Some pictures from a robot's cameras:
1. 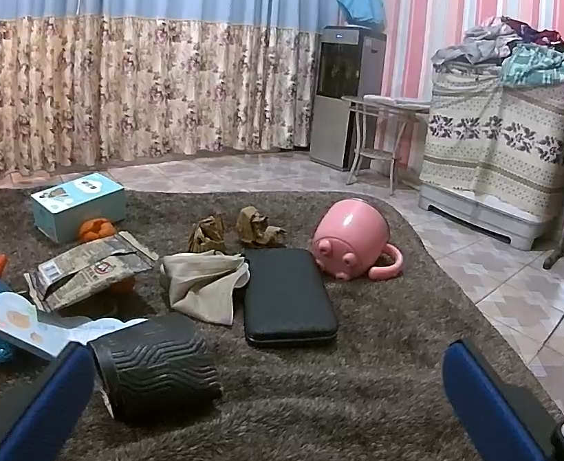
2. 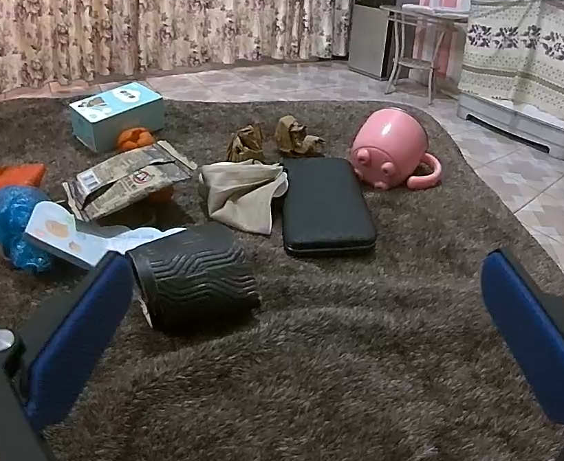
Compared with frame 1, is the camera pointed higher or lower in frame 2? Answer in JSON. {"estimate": "lower"}
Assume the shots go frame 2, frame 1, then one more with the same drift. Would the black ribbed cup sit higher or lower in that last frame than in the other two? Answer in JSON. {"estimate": "lower"}
